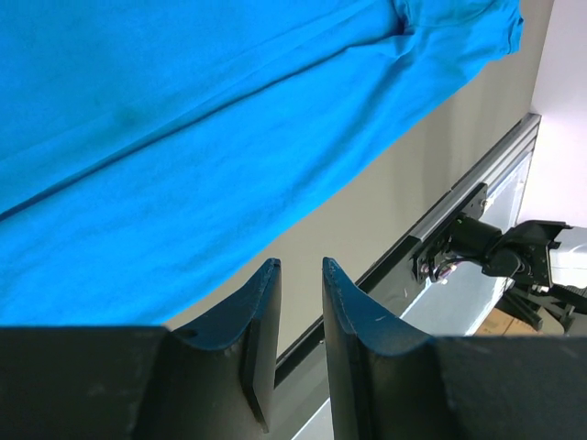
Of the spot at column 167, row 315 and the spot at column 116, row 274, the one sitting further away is the spot at column 167, row 315.
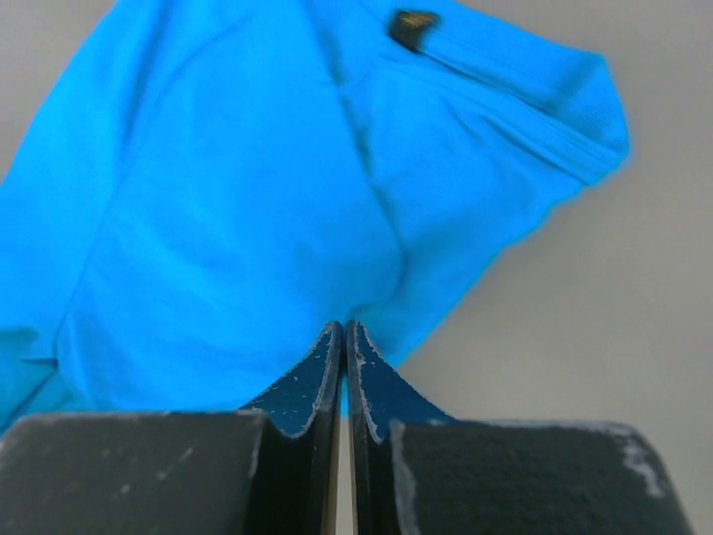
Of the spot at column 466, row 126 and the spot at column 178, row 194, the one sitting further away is the spot at column 178, row 194.
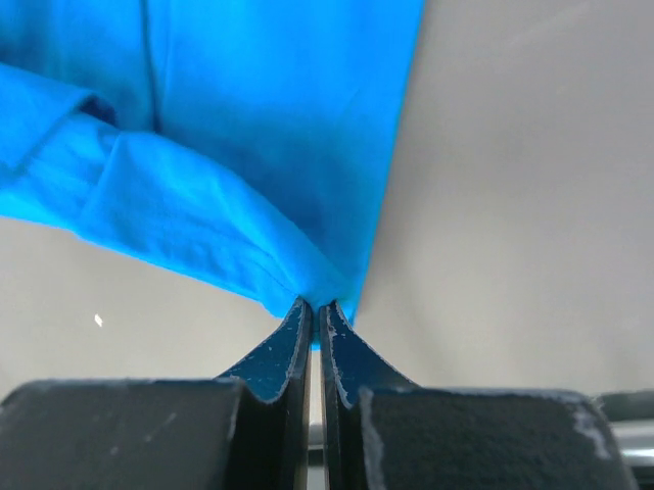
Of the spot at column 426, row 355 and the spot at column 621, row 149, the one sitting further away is the spot at column 426, row 355.
